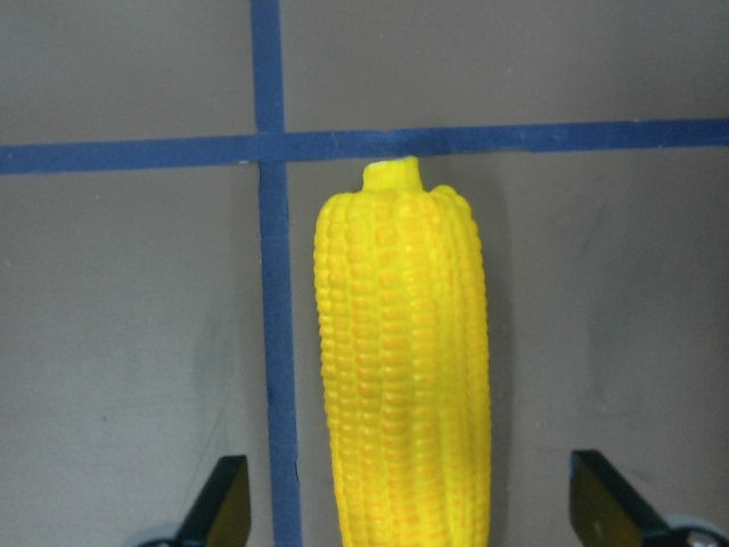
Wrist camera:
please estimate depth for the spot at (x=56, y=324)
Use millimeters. 184 mm
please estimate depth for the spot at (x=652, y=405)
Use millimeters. 193 mm
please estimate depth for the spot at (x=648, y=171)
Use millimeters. 188 mm
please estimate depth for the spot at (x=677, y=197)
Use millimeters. 189 mm
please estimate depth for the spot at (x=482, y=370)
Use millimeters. 158 mm
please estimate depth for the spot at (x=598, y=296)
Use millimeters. 190 mm
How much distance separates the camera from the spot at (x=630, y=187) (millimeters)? 188 mm
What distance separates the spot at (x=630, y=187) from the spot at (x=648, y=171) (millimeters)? 9 mm
